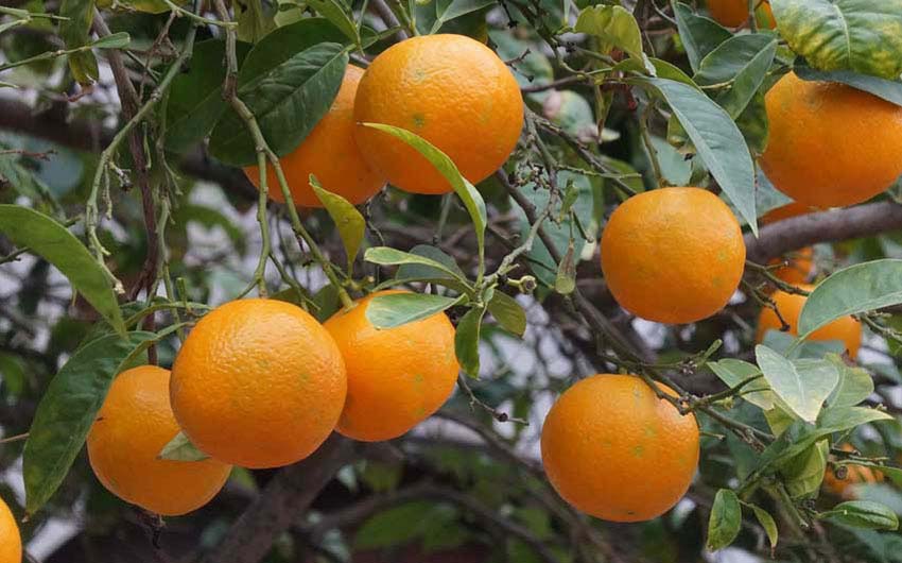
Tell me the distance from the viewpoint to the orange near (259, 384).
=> Approx. 79.5 cm.
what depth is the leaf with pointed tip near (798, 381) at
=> Approx. 83.5 cm.
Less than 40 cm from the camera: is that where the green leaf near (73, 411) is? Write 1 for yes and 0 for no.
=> 0
